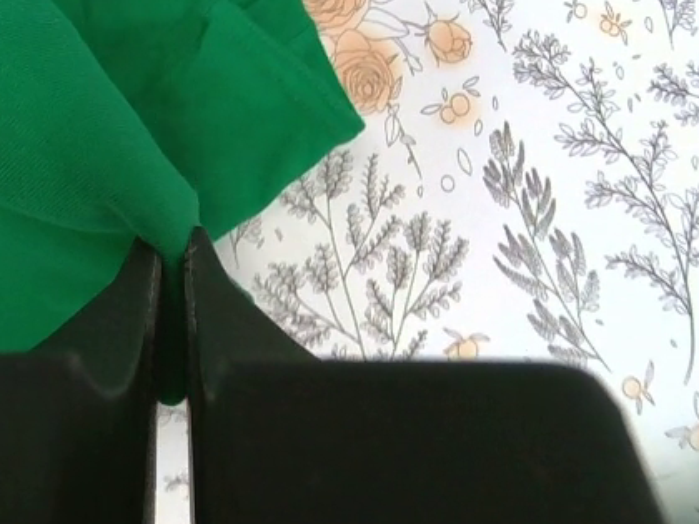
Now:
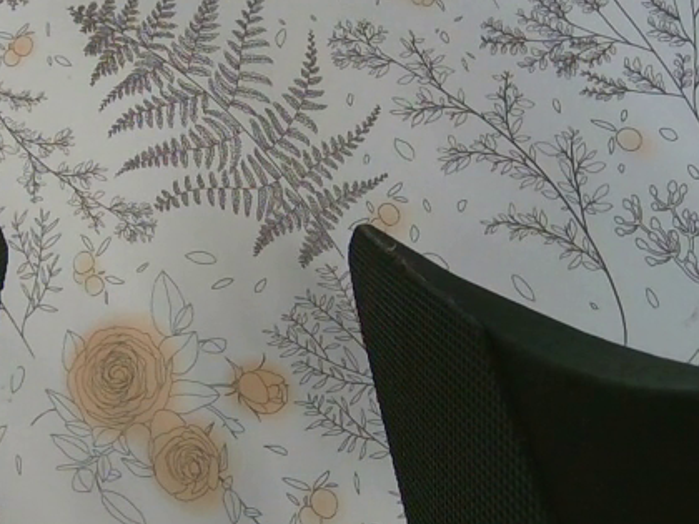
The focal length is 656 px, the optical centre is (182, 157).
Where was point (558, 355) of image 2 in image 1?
on the gripper
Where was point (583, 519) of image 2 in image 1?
on the gripper
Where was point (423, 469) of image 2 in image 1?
on the gripper
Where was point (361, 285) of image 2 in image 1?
on the gripper
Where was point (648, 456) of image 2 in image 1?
on the gripper
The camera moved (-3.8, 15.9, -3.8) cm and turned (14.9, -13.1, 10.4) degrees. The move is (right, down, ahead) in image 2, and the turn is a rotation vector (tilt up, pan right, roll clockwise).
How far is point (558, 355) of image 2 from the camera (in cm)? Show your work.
Match in image 1: it moves with the camera, so can't triangulate
Depth by eye ≈ 7.7 cm
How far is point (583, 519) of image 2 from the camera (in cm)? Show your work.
Match in image 1: it moves with the camera, so can't triangulate
Depth by eye ≈ 6.5 cm
